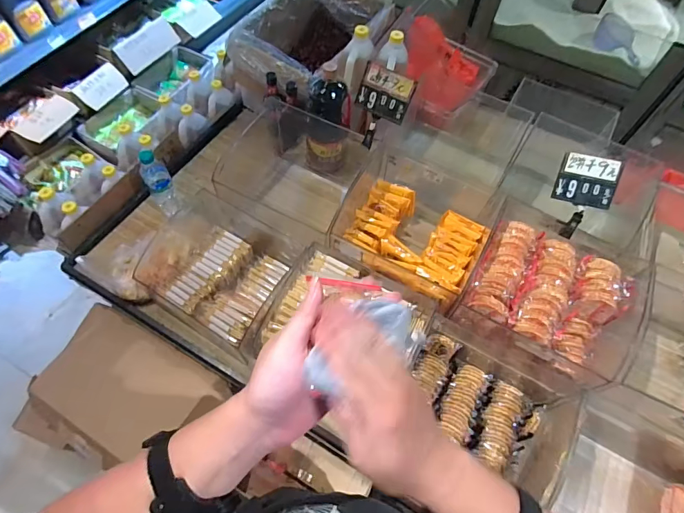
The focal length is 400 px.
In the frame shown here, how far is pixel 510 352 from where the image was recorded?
814 mm

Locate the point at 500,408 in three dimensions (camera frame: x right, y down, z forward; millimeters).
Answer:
(329, 315, 825)

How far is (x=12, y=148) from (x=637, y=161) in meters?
2.386

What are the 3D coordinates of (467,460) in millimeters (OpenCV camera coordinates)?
(107, 174, 339)

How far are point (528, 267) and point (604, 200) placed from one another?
0.648 ft

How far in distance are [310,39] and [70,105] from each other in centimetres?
131.5

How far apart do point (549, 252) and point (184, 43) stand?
2353mm

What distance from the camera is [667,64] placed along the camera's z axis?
1.435 m

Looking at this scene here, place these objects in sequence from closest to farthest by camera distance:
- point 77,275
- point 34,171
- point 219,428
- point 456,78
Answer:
1. point 219,428
2. point 77,275
3. point 456,78
4. point 34,171

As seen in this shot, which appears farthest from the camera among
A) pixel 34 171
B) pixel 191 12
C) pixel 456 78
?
pixel 191 12

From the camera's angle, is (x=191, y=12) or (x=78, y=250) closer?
(x=78, y=250)

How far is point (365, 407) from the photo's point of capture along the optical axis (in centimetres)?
31.7

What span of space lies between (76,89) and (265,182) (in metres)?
1.536

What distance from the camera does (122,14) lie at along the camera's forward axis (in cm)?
217.5

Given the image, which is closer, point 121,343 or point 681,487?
point 681,487

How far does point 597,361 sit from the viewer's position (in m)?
0.785

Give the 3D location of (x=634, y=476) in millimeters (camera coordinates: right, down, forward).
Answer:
(613, 460, 832)

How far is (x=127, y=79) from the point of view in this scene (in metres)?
2.108

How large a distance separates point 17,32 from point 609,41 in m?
2.501

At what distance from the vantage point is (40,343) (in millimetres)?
1720

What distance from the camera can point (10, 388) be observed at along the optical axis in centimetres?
164.1

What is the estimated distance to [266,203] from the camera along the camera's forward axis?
1003 millimetres

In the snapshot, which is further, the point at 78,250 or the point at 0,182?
the point at 0,182
